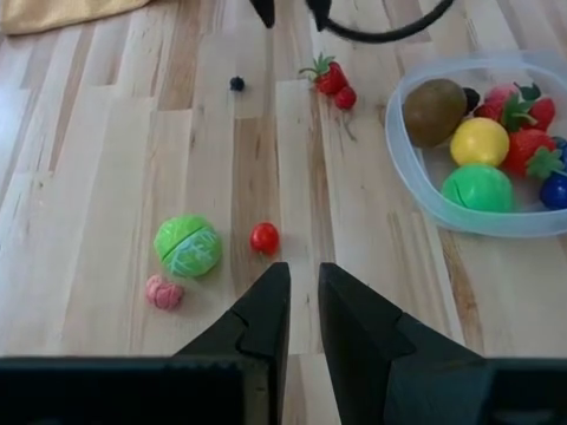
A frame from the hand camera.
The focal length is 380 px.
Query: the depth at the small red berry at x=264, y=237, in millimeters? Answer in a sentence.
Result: Seen from the camera, the small red berry at x=264, y=237 lies at a depth of 301 mm.
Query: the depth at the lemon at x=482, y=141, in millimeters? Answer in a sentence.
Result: Seen from the camera, the lemon at x=482, y=141 lies at a depth of 308 mm.
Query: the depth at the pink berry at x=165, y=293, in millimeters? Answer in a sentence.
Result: Seen from the camera, the pink berry at x=165, y=293 lies at a depth of 287 mm.
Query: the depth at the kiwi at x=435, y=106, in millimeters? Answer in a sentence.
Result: Seen from the camera, the kiwi at x=435, y=106 lies at a depth of 315 mm.
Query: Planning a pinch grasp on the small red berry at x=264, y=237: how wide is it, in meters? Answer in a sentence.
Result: The physical width of the small red berry at x=264, y=237 comes out to 0.023 m.
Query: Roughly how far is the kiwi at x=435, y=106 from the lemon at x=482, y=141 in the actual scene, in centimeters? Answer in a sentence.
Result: As the crow flies, the kiwi at x=435, y=106 to the lemon at x=482, y=141 is 4.7 cm.
